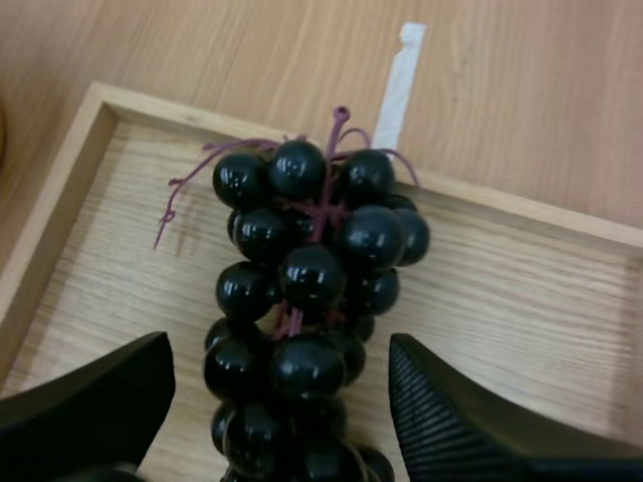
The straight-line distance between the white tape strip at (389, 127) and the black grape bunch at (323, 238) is 8.5 cm.
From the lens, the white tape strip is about 19.0 cm away.
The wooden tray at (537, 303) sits 16.4 cm from the camera.
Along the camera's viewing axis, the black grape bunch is 13.5 cm out.
